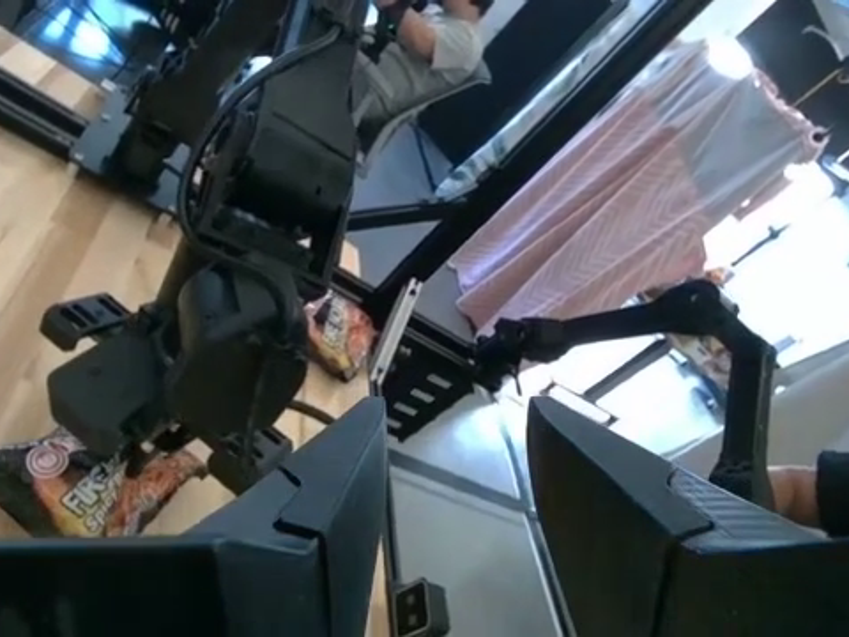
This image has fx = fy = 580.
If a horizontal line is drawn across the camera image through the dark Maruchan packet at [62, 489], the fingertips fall above it.
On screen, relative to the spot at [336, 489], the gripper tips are higher.
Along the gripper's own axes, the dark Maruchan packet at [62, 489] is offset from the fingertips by 23.4 centimeters left, 17.3 centimeters down and 21.5 centimeters forward.
